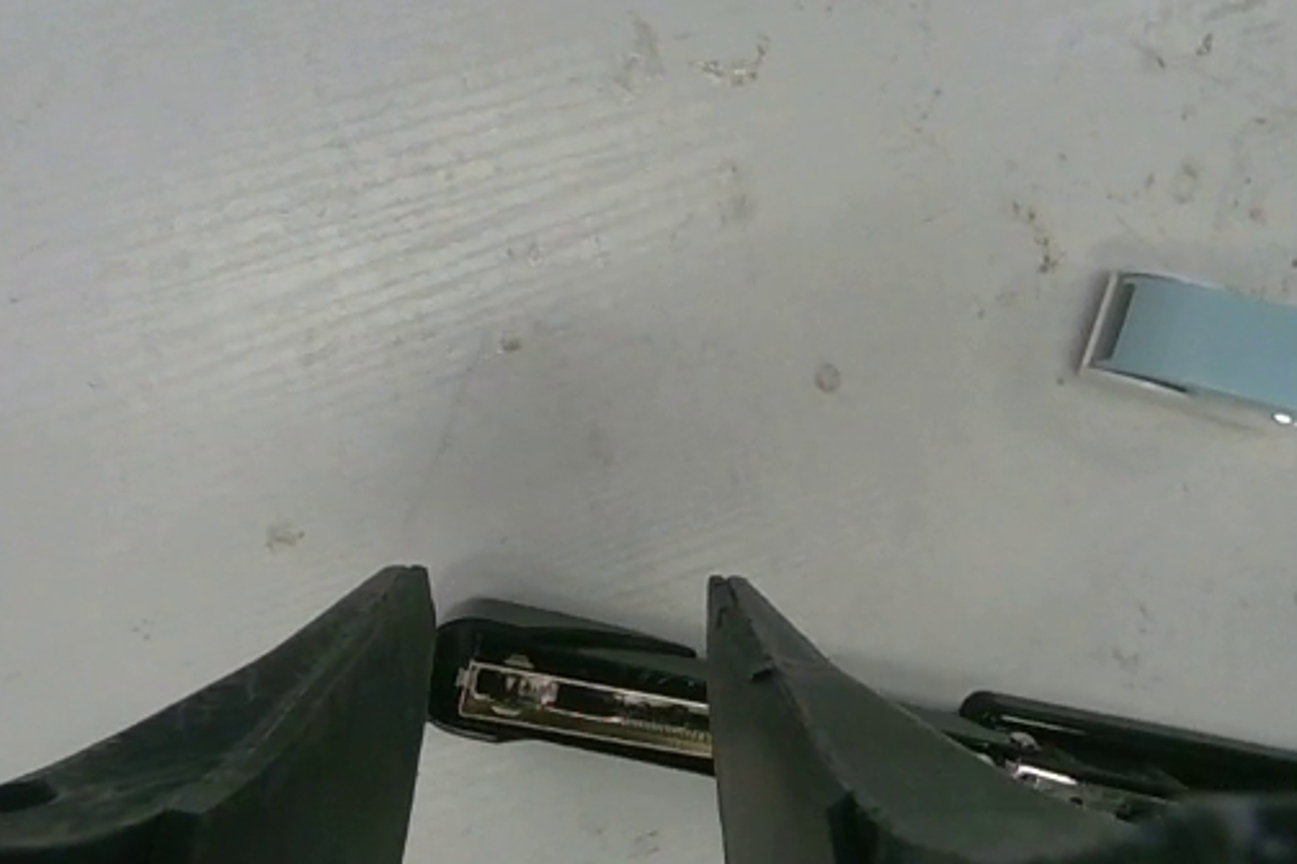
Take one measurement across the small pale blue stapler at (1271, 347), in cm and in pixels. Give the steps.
Physical span ≈ 2.3 cm
Edge pixels: (1256, 410), (1282, 305)
Apparent span = √((1282 − 1256)² + (410 − 305)²) = 108 px
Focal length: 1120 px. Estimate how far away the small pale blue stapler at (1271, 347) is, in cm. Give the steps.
Depth = focal length × physical span / apparent span = 1120 × 2.3 / 108 = 23.9 cm
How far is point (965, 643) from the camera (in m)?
0.285
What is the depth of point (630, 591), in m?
0.277
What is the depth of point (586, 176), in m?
0.262
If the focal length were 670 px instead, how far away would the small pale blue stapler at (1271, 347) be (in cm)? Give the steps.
Depth = focal length × physical span / apparent span = 670 × 2.3 / 108 = 14.3 cm
